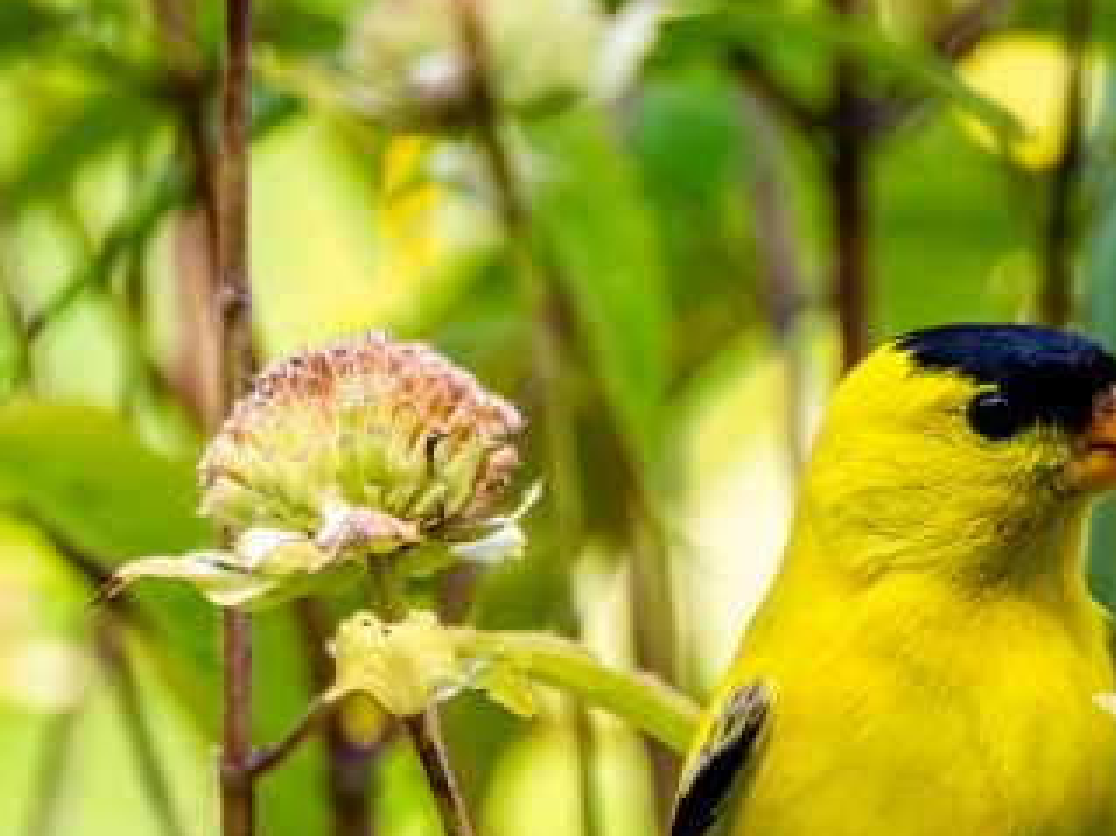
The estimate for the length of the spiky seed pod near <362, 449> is 26 millimetres.
